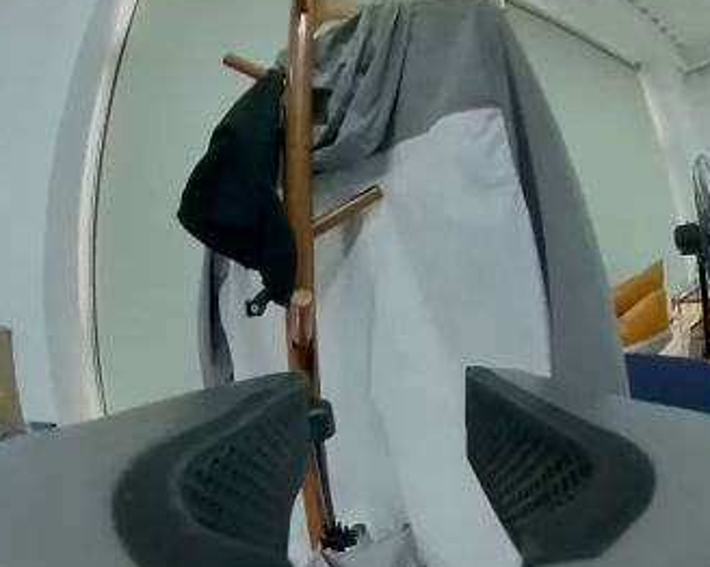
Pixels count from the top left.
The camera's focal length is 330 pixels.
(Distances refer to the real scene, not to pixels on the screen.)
Q1. how far pixel (x=366, y=172) from pixel (x=421, y=191)
A1. 9.1 centimeters

Q2. How far is pixel (x=421, y=191) from where the picture was taken?
A2. 28.6 centimeters

Q3. What's the camera's distance to pixel (x=514, y=332)?
A3. 24.3 centimeters

